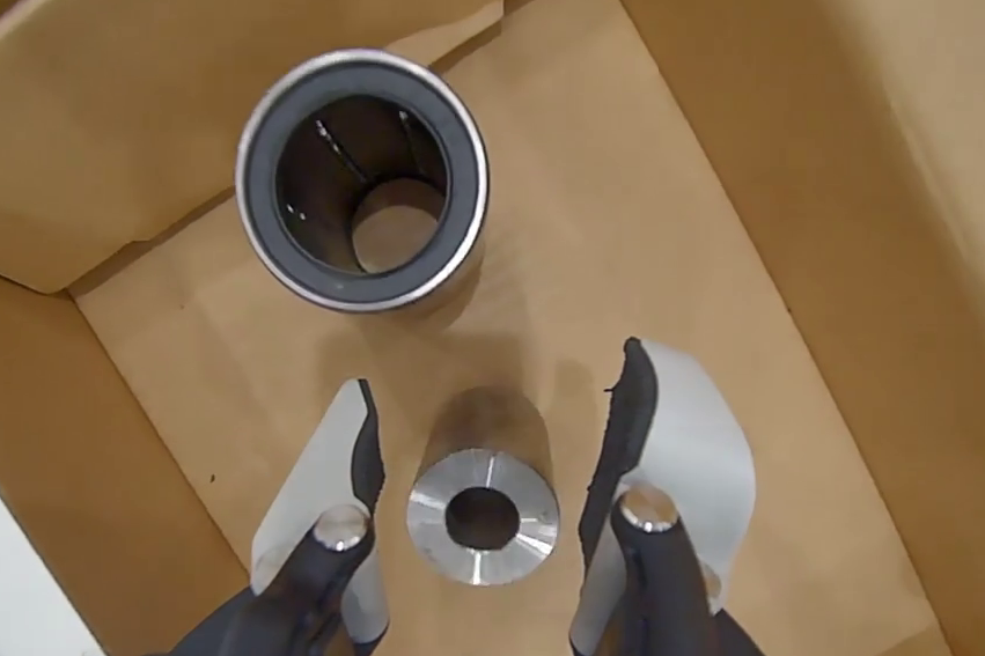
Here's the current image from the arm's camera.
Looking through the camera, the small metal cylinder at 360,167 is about 15.1 centimetres away.
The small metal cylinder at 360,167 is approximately 4.9 centimetres in width.
